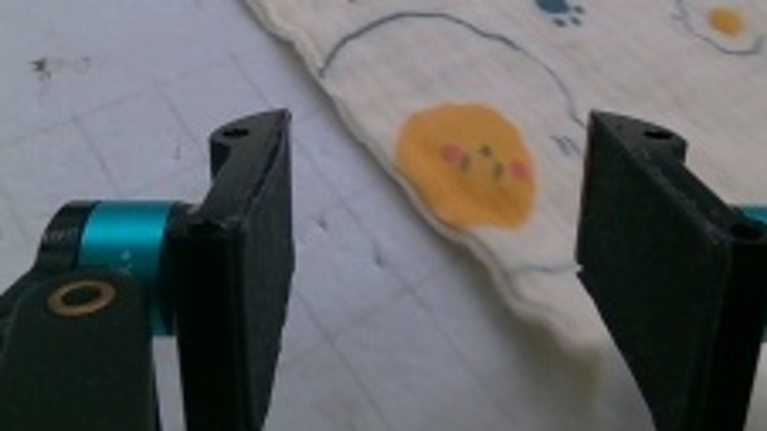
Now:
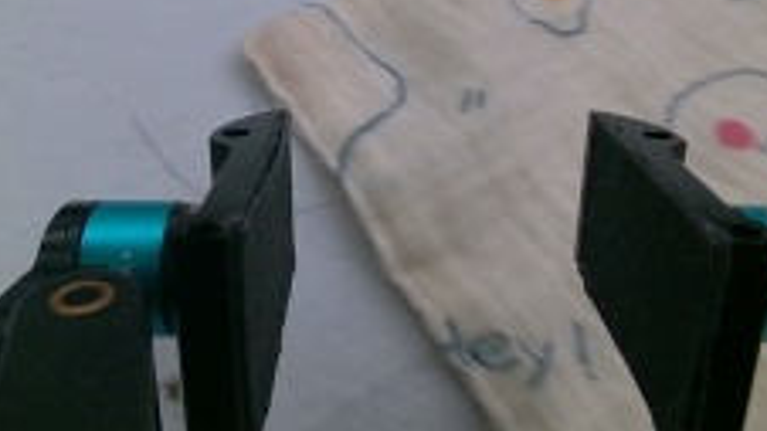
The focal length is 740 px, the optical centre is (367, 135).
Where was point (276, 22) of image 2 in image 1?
out of view
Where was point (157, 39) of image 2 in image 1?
out of view
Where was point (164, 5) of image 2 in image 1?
out of view
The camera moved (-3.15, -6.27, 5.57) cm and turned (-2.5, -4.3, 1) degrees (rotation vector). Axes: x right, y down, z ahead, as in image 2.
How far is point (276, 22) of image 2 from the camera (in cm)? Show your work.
In image 1: out of view, so can't triangulate
Depth ≈ 16.8 cm
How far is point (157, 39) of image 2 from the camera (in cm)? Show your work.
In image 1: out of view, so can't triangulate
Depth ≈ 16.2 cm
